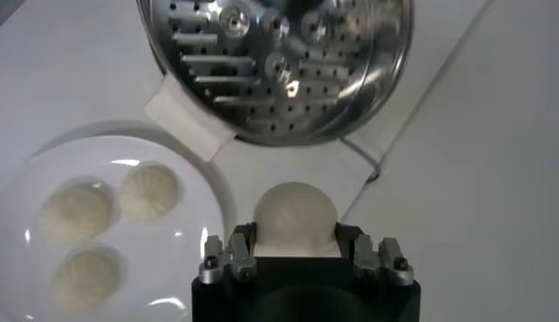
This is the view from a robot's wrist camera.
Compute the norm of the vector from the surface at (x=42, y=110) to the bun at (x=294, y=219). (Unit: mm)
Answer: 417 mm
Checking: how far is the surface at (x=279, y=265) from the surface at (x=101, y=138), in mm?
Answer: Close to 377 mm.
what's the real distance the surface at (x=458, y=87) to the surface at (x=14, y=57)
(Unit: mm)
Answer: About 798 mm apart.
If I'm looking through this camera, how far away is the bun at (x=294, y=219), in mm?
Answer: Looks like 220 mm.
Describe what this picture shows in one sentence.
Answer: A gripper holds a pale round bun between its jaws, near a white plate with three more buns and a shiny perforated metal steamer.
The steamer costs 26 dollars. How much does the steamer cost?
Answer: The steamer costs 26 dollars.
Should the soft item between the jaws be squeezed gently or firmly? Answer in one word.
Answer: Gently
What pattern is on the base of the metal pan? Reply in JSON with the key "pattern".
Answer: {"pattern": "small round holes and raised straight ridges"}
